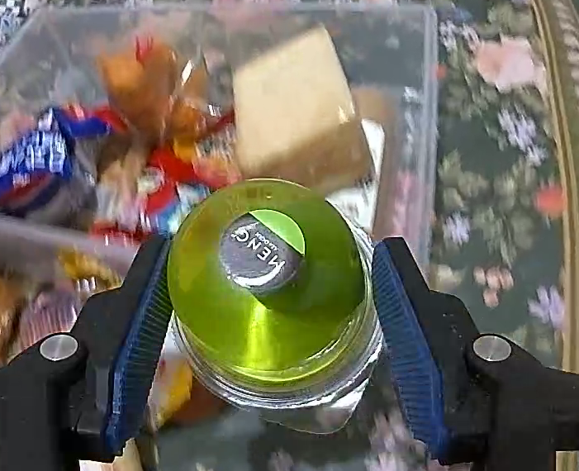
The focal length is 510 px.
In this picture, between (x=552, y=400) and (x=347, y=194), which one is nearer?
(x=552, y=400)

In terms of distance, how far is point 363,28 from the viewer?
0.247 meters

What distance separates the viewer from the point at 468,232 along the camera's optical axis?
0.243 m

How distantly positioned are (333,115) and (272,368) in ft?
0.413

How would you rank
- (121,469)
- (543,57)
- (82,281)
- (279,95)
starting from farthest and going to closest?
(543,57)
(279,95)
(82,281)
(121,469)

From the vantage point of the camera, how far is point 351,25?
0.810ft

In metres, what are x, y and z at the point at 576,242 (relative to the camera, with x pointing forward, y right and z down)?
(0.223, 0.140, 0.010)

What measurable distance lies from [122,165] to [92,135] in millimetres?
26

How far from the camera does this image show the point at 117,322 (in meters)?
0.085

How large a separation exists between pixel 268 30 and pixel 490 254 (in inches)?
6.46

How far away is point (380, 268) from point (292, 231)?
2.4 cm

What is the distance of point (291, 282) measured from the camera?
0.095 meters

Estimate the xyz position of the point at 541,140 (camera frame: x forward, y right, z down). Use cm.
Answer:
(26.3, 14.4, -4.8)

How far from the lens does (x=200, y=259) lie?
4.02 inches

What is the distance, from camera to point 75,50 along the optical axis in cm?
30.6

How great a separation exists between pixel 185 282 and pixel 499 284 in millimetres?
169

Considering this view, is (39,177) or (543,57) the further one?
(543,57)

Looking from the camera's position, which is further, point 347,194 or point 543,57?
point 543,57

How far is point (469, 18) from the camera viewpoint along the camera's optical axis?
0.338 metres

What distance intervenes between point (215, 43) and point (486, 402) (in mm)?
254

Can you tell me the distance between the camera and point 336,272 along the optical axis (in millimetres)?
102

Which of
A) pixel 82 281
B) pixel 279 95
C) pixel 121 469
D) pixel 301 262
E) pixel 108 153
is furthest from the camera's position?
pixel 108 153

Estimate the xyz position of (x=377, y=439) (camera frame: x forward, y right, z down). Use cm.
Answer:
(19.4, 3.5, 8.4)
